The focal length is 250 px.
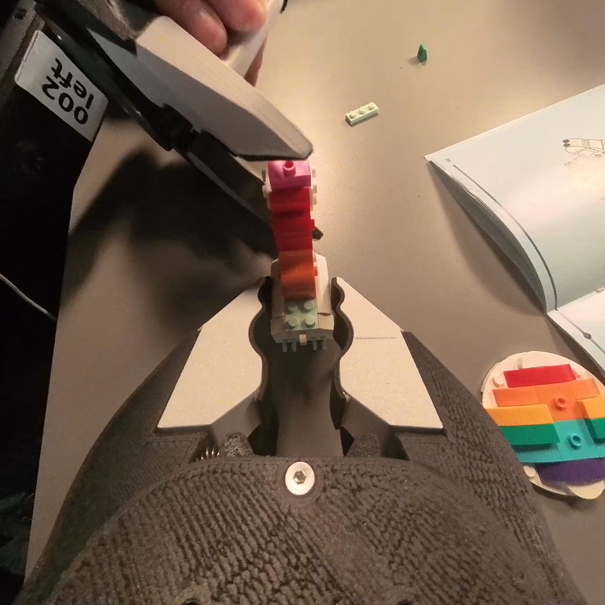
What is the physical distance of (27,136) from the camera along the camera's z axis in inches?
5.14

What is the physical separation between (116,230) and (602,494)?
1.013ft

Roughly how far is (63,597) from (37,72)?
20.7 centimetres

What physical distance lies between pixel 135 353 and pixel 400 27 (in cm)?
33.6

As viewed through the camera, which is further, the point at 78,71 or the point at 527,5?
the point at 527,5

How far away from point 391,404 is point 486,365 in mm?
102

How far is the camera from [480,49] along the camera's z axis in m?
0.21

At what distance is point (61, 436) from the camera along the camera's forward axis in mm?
140

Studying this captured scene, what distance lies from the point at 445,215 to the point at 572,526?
16.8cm

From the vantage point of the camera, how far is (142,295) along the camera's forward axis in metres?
0.16

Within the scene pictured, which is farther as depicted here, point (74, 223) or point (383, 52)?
point (383, 52)

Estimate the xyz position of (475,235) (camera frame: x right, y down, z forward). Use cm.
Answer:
(10.9, -4.2, 16.0)

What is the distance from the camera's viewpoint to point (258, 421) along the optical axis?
0.07 m

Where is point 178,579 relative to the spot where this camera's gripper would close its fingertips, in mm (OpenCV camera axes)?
(-19, 56, -115)

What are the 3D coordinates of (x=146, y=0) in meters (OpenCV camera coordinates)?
(-0.053, -0.103, 0.087)

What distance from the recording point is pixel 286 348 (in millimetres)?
142

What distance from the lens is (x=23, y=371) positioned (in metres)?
0.20

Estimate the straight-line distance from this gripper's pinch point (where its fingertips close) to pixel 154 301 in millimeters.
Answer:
95

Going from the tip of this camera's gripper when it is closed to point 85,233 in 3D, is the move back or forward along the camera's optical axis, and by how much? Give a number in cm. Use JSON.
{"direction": "forward", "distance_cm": 2.7}

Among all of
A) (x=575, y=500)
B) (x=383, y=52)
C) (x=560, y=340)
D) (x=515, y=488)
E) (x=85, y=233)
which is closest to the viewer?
(x=515, y=488)

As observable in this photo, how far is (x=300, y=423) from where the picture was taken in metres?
0.13

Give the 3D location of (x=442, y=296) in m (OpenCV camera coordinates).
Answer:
(0.082, -0.004, 0.149)

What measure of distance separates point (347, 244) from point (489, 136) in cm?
13.0

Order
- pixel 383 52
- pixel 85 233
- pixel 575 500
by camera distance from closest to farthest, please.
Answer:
pixel 575 500 < pixel 85 233 < pixel 383 52

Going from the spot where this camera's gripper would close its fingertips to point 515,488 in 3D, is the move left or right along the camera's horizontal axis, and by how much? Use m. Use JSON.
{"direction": "right", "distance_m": 0.044}

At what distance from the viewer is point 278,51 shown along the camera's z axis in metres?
0.22

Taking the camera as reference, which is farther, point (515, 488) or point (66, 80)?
point (66, 80)
